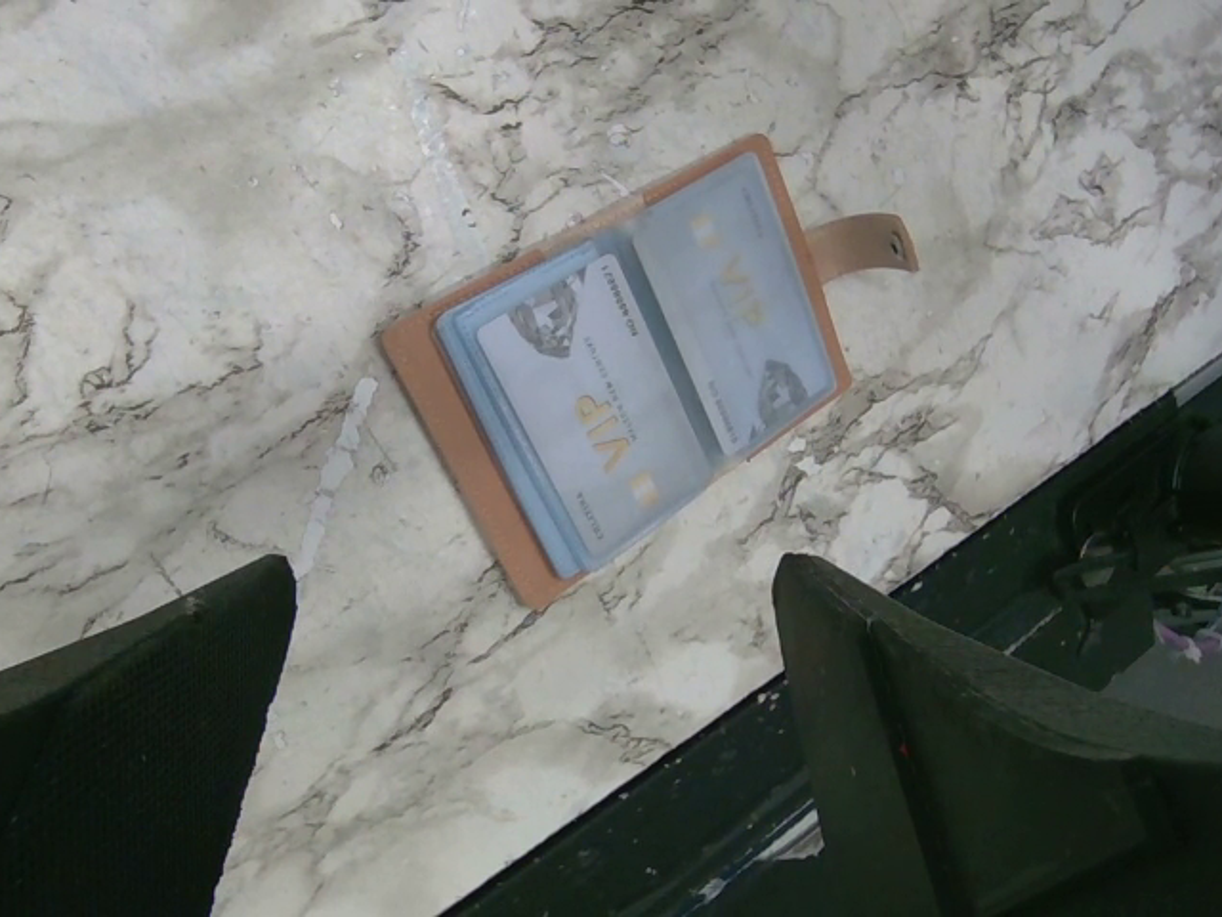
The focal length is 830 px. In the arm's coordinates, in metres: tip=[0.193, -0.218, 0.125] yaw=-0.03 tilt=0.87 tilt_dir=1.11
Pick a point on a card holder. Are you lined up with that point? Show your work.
Card holder: pixel (610, 367)
Spot straight below the gripper: (376, 494)
Gap right in the image ~ 0.074 m
Gap up in the image ~ 0.038 m
Image right, in the arm's axes = (cos(yaw), sin(yaw)) = (cos(-0.03), sin(-0.03)) = (1.000, -0.030)
Image up, in the arm's axes = (-sin(yaw), cos(yaw)) = (0.030, 1.000)
Move = gap right * image right + gap up * image up = 0.074 * (1.000, -0.030) + 0.038 * (0.030, 1.000) = (0.075, 0.036) m
Target = tip + move = (0.193, -0.218) + (0.075, 0.036) = (0.268, -0.182) m
Distance to move = sqrt(0.075**2 + 0.036**2) = 0.083 m
Lined up (within 0.02 m)? 0.083 >= 0.02, so no
